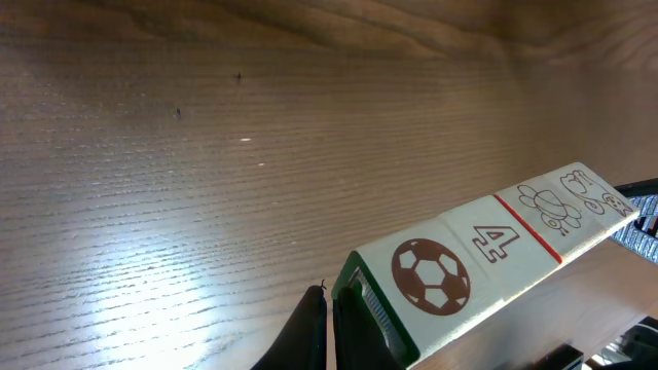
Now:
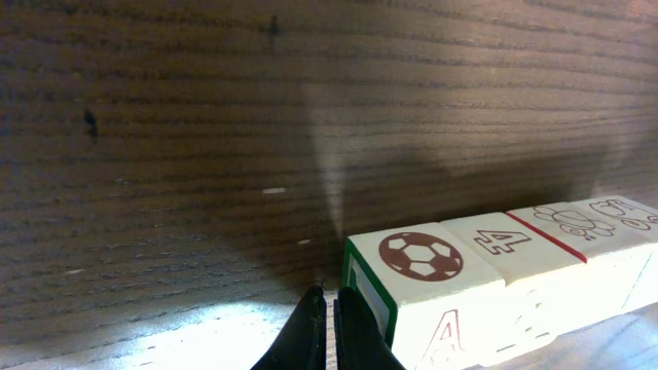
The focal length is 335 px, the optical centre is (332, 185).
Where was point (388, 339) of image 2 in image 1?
moved
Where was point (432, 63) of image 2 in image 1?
[307, 84]
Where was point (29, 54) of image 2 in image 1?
[161, 91]
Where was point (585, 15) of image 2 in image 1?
[381, 58]
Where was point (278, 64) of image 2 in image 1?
[242, 89]
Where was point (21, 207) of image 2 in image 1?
[155, 144]
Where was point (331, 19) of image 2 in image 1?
[260, 71]
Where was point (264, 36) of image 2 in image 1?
[236, 79]
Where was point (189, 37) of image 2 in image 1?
[210, 82]
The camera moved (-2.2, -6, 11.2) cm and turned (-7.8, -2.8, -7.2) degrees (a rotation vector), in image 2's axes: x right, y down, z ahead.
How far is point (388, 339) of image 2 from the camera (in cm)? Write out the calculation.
Match in image 1: it moved, so can't triangulate
Estimated depth ≈ 7.6 cm
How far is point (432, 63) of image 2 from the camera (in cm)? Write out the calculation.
Match in image 1: (307, 84)
Lens distortion: small
Without the rotation = (307, 84) rotated by (7.8, 2.8, 7.2) degrees = (339, 31)
Parallax in x = 339 − 432 = -93 px
Pixels from centre = 339 − 332 = 7 px
Depth = (focal length × move right − pixels from centre × move ahead) / parallax = (335 × (-2.2) − 7 × 11.2) / (-93) = (-737 − 78.4) / (-93) = -815.4 / (-93) = 8.8 cm
